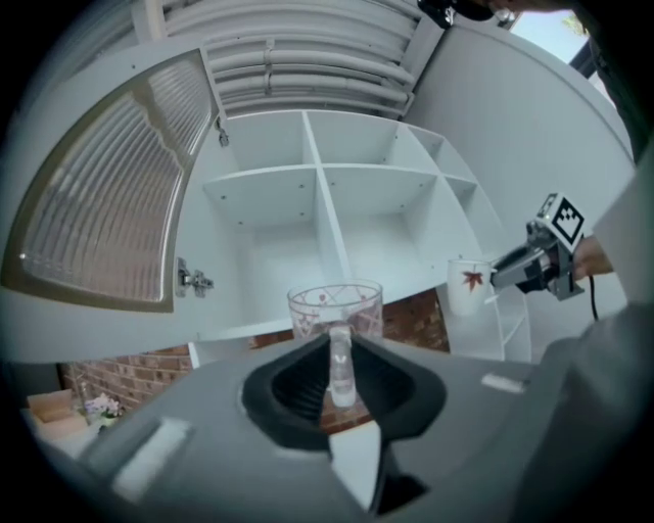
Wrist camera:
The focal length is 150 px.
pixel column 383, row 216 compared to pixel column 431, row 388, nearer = Pixel column 431, row 388.
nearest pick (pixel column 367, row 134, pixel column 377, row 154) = Pixel column 367, row 134.
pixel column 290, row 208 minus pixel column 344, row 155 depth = -19.0 cm.
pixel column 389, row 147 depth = 60.9 cm.
